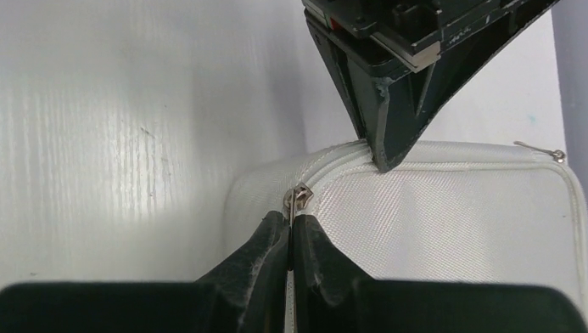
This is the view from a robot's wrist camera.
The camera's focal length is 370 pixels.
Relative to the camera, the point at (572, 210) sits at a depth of 10 inches.
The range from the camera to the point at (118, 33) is 8 inches.
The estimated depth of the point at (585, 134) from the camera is 18 inches.
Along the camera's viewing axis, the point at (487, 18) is 5 inches out.
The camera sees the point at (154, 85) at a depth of 8 inches.
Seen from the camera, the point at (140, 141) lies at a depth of 8 inches.
